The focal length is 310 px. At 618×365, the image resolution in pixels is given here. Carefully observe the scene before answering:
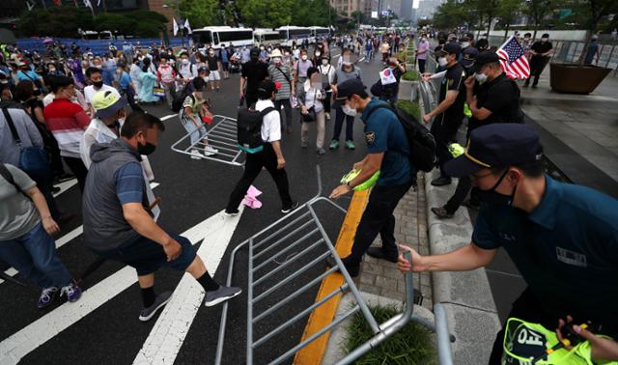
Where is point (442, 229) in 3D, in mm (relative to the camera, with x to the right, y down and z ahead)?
(1788, 626, 4102)

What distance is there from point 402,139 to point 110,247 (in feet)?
8.96

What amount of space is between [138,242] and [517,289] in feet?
12.2

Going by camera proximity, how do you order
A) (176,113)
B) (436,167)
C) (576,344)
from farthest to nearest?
(176,113)
(436,167)
(576,344)

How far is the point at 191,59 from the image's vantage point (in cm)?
1530

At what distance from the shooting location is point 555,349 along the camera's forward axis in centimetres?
130

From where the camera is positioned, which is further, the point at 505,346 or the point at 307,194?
the point at 307,194

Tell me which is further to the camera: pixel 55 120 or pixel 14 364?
pixel 55 120

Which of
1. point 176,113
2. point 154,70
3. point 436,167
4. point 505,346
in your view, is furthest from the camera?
point 154,70

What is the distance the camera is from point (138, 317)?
3139 mm

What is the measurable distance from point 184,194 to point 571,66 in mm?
14750

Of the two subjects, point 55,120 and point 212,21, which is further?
point 212,21

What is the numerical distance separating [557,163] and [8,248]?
8262mm

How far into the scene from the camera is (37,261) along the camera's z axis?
118 inches

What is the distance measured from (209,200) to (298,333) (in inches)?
124

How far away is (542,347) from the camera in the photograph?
1342mm

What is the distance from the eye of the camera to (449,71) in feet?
15.8

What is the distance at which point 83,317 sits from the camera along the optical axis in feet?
10.3

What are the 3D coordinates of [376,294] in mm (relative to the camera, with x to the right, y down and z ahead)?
(707, 1175, 3234)

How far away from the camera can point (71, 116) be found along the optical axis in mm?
4488

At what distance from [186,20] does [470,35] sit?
18.8 m

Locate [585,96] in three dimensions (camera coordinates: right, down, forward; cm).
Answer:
(1053, -329, 1168)

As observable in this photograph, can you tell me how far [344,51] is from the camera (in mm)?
7305
